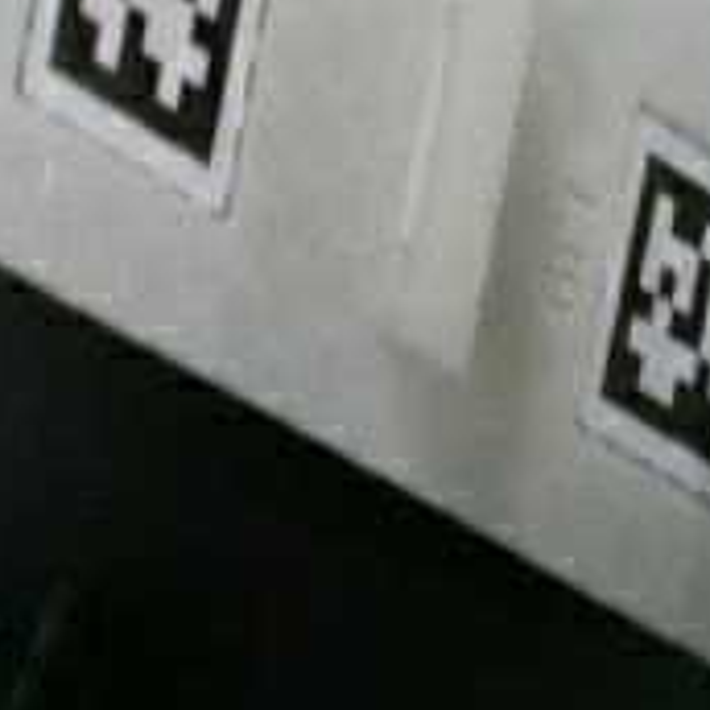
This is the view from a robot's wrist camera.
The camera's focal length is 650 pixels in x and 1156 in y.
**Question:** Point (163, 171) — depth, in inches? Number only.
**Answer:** 3.3

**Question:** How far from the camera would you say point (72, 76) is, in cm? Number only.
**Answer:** 8.2

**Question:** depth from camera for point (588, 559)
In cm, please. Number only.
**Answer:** 9.0

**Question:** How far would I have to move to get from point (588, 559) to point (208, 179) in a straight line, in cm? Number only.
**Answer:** 5.9

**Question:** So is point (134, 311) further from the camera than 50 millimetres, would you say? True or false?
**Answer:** True

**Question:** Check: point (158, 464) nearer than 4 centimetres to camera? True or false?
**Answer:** False

